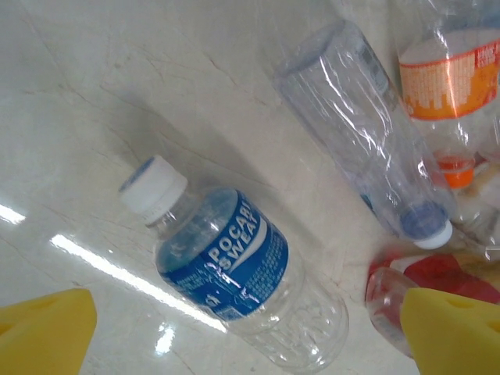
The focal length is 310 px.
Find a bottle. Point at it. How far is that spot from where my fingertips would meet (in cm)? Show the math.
Where the fingertips would meet: at (248, 304), depth ≈ 9.3 cm
Bottle: at (224, 257), depth ≈ 14.5 cm
Ahead = object depth - fingertip depth = 14.5 - 9.3 = 5.2 cm
Right of the fingertips ≈ -1.1 cm
Down from the fingertips ≈ -0.3 cm
Distance = sqrt(ahead^2 + right^2 + down^2) = sqrt(5.2^2 + (-1.1)^2 + (-0.3)^2) = 5.3 cm
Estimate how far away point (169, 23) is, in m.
0.17
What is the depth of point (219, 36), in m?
0.18
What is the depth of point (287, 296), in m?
0.17
